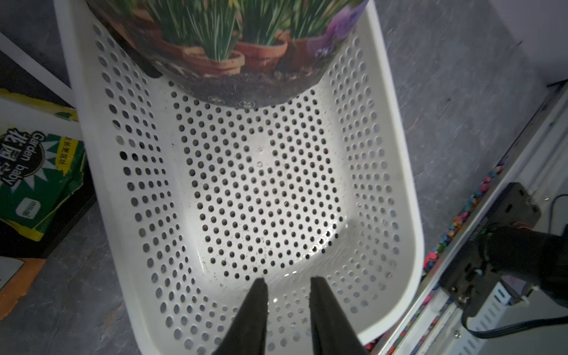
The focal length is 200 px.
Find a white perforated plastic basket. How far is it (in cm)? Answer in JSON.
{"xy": [277, 194], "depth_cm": 24.0}
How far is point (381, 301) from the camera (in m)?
0.183
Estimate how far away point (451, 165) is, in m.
0.294
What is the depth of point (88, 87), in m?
0.137
